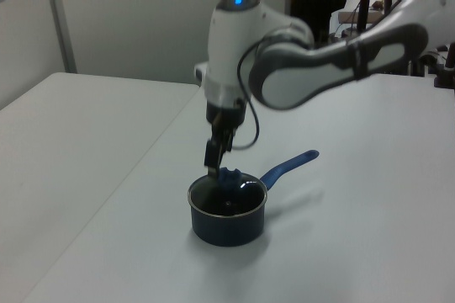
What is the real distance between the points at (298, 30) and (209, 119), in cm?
22.8
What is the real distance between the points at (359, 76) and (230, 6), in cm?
22.5
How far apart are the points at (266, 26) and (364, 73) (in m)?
0.176
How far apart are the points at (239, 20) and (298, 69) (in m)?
0.129
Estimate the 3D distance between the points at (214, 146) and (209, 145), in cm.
1.0
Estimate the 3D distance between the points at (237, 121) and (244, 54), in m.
0.143
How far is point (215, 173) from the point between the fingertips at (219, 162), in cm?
5.3
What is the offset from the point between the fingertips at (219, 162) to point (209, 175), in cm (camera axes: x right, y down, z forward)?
-2.3, 2.8, -4.5
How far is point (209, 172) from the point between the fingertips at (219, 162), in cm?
6.0
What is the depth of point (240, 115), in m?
0.941
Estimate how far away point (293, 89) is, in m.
0.767
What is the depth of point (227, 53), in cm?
83.6
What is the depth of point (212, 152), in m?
0.961
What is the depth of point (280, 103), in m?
0.787
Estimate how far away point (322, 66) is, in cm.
75.0
